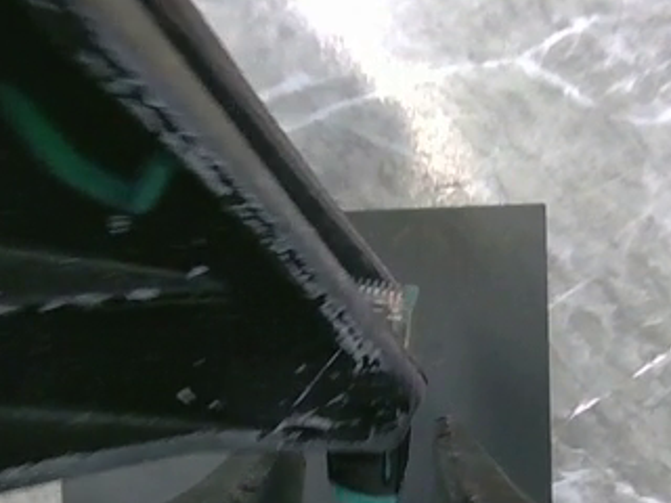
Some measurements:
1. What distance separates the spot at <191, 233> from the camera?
That's 8.5 cm.
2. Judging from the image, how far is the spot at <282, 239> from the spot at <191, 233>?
Around 0.9 cm.
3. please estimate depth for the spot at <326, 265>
9.2 cm.
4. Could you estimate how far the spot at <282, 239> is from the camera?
I'd estimate 8.8 cm.
